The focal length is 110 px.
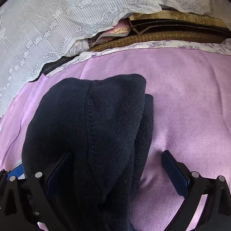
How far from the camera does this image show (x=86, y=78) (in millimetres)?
217

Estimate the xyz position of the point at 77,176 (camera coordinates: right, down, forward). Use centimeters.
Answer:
(-3.3, 5.2, 7.8)

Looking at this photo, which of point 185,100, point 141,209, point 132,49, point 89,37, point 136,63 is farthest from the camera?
point 89,37

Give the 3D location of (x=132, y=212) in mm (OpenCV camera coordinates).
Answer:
(16, 94, 74)

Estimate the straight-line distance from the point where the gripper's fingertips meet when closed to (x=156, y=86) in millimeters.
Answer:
103

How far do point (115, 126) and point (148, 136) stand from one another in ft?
0.130

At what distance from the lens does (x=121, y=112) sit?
0.319 feet

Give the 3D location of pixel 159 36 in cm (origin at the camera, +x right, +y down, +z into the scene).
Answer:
(14.6, -27.5, 28.3)

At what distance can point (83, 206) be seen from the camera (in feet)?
0.218

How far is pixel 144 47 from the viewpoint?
0.204 metres

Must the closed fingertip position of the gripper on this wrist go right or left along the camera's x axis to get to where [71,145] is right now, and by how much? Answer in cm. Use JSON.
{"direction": "left", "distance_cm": 4.6}

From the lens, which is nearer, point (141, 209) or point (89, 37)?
point (141, 209)

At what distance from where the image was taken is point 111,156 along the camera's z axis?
0.079 metres

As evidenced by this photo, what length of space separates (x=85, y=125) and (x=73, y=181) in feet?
0.174

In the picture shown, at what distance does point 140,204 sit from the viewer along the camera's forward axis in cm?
7.8

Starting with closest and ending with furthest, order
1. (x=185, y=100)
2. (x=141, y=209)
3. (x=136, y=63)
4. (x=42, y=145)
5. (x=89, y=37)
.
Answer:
(x=141, y=209)
(x=42, y=145)
(x=185, y=100)
(x=136, y=63)
(x=89, y=37)

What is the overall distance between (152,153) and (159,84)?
98mm

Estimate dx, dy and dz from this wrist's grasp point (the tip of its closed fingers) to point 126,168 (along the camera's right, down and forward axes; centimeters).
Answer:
(0.5, -0.1, -4.6)

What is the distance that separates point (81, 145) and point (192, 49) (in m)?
0.258

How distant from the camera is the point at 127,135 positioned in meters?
0.088

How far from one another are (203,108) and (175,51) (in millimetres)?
127

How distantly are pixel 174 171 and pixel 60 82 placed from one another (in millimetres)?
184

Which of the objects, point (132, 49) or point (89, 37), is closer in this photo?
point (132, 49)

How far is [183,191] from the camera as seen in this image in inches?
2.16

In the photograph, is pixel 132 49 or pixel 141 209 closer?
pixel 141 209

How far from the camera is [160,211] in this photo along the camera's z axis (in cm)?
6.7

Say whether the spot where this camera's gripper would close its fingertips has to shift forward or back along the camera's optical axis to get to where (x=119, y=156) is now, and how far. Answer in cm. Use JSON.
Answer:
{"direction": "back", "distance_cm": 4.8}
